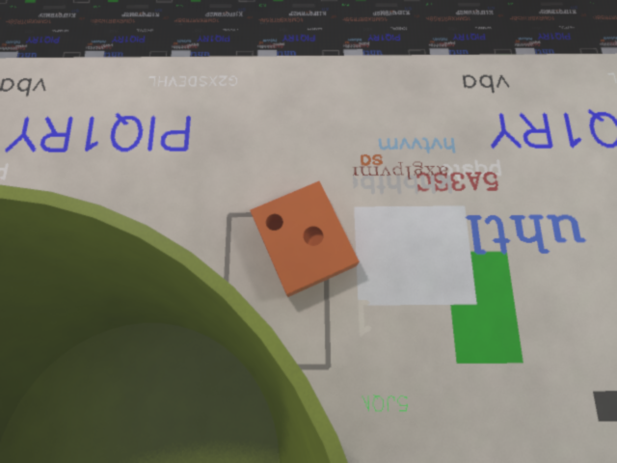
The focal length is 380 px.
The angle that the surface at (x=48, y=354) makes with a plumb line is 14 degrees.
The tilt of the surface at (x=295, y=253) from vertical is 90 degrees.
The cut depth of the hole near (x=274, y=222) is 1.4 cm.
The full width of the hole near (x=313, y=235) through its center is 1.4 cm.
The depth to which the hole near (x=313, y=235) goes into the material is 0.8 cm.
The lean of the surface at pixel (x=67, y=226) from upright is 9 degrees.
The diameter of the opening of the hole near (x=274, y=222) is 1.2 cm.
